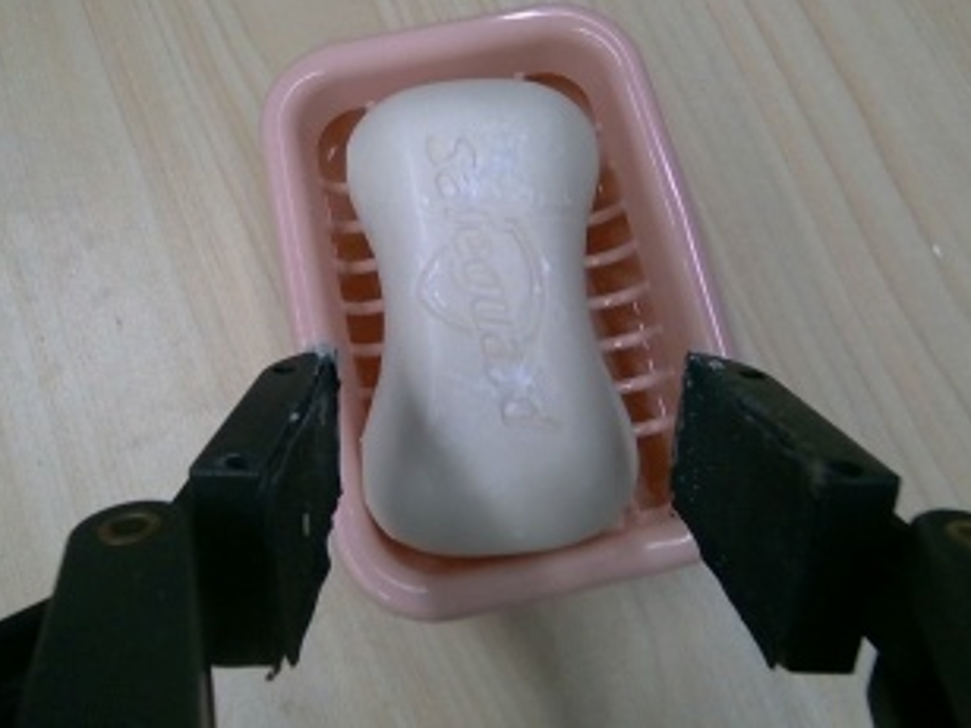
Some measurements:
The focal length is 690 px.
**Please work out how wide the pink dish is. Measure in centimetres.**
Maybe 8.0 centimetres.

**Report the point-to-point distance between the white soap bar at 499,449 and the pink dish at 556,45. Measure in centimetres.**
About 9.1 centimetres apart.

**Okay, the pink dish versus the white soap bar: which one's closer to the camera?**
It looks like the white soap bar is nearer.

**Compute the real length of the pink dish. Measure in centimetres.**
It measures roughly 12.0 centimetres.

